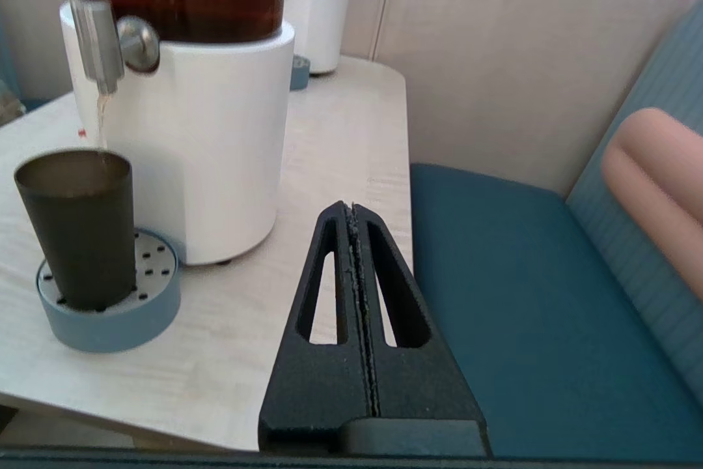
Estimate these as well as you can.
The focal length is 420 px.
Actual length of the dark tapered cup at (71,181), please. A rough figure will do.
I'd say 13 cm.
